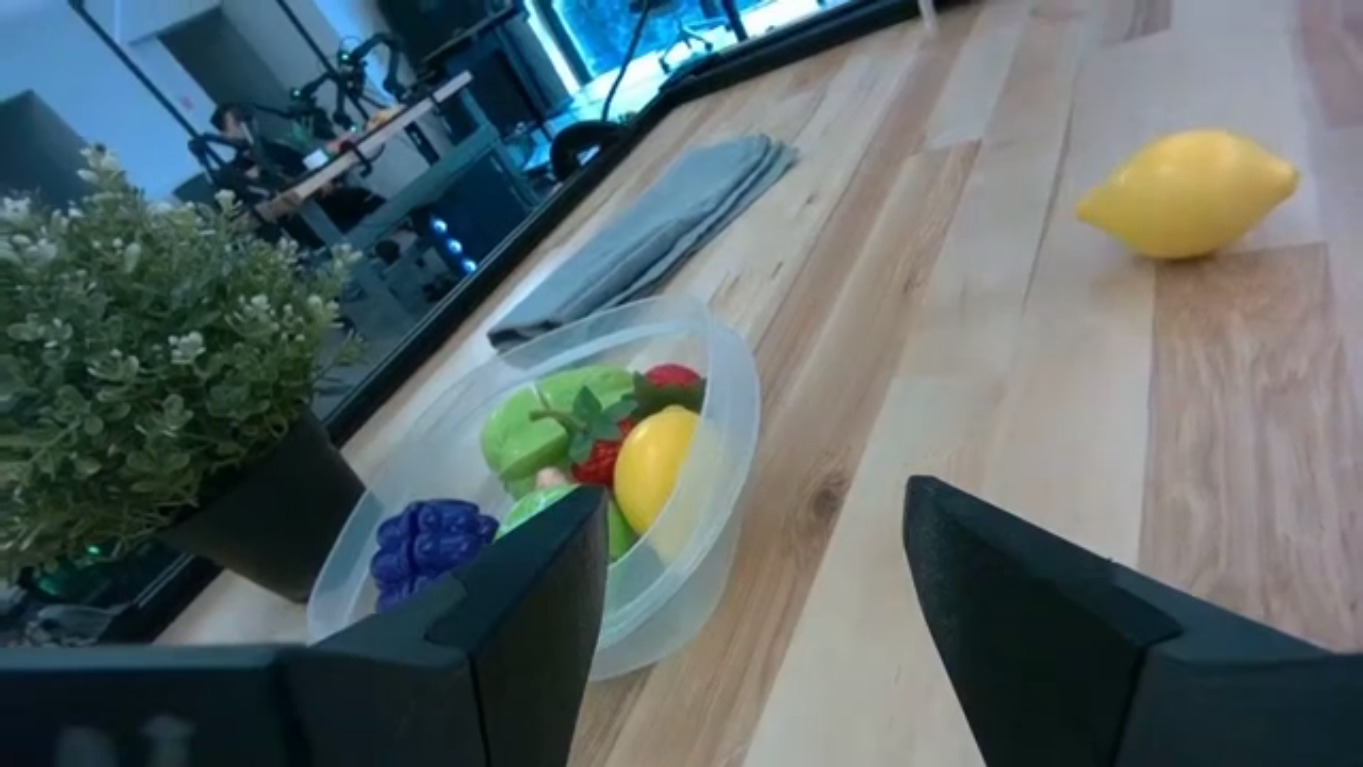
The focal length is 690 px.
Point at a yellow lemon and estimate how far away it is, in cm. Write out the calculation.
Location: (1180, 201)
Opposite edges: (1147, 145), (1228, 241)
Size in pixels = sqrt((1228 - 1147)^2 + (241 - 145)^2) = 126 px
Actual size ≈ 4.4 cm
Depth = focal length * actual size / size in pixels = 690 * 4.4 / 126 = 24.1 cm
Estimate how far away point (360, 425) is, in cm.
52.3
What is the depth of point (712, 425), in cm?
23.7
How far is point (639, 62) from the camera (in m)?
4.60
